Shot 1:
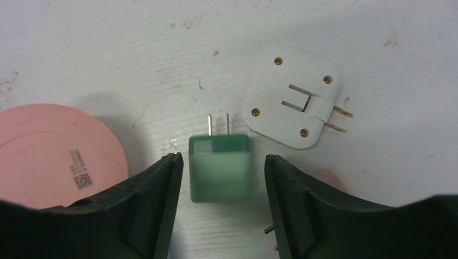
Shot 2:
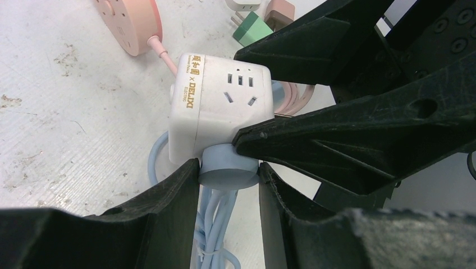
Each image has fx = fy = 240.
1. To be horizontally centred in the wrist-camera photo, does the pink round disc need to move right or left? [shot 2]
right
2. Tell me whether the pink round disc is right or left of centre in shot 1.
left
